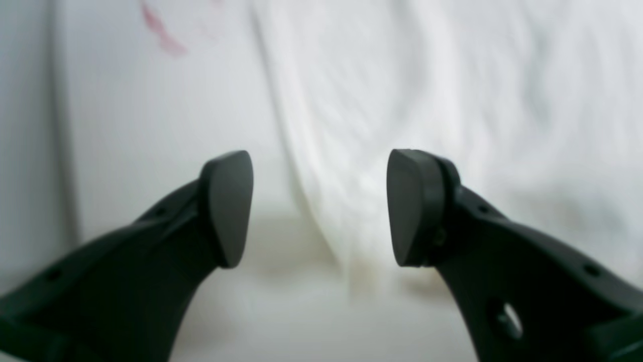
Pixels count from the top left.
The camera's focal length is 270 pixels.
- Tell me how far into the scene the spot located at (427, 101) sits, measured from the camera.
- 24.1 centimeters.
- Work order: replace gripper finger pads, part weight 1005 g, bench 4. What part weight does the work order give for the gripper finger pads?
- 1005 g
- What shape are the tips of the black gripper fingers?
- Blocky with rounded corners
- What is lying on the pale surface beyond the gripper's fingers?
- A white, cloth-like item is lying on the pale surface.
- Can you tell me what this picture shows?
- Two black gripper fingers reach in from the bottom corners over a pale surface with a blurry white, cloth-like item on it.
